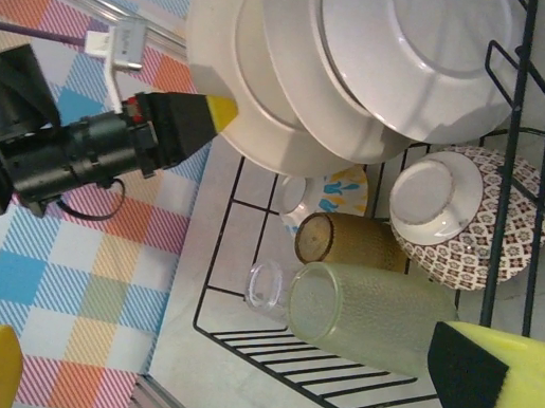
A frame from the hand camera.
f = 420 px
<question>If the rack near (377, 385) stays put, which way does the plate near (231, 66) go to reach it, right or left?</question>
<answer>right</answer>
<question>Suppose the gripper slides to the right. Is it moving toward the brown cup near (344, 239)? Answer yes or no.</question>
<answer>yes</answer>
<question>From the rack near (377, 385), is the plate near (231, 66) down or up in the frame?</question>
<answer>up</answer>
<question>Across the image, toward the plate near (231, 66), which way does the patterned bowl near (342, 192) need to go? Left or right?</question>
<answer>left</answer>
